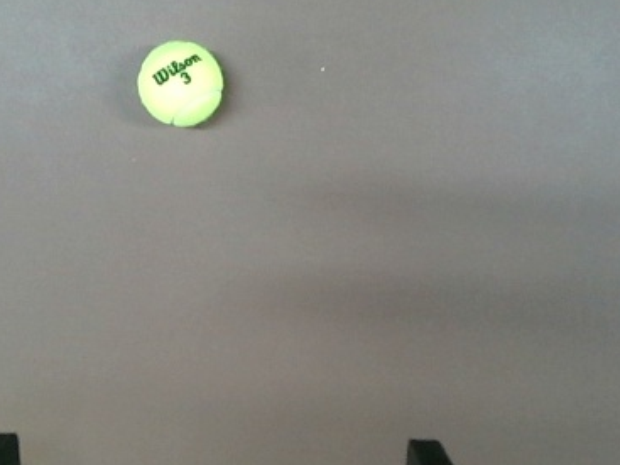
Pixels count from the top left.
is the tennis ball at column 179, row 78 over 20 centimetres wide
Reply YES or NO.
NO.

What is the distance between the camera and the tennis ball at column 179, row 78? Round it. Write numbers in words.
Fifty-one centimetres.

